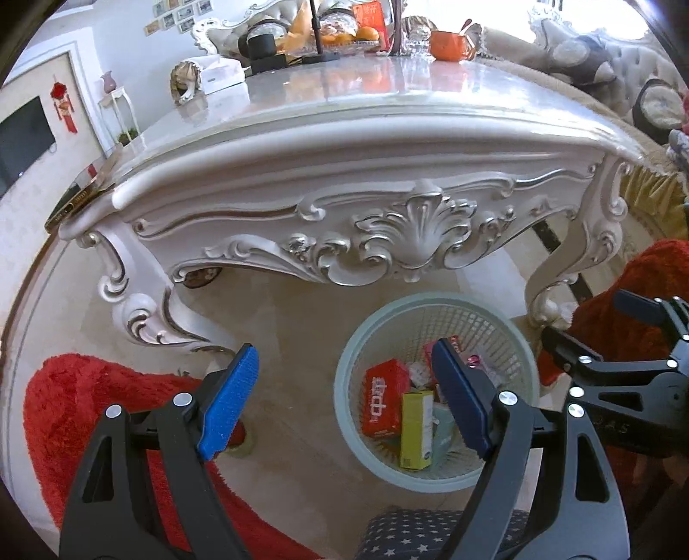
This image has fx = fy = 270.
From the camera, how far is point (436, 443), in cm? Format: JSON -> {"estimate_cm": 26.4}
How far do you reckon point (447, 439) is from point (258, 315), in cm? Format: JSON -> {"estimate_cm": 51.0}
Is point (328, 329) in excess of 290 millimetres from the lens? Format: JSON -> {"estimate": true}
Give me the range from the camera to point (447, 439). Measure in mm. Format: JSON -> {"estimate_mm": 275}
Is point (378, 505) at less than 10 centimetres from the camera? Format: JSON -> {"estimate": false}
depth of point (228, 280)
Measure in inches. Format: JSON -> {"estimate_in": 28.3}
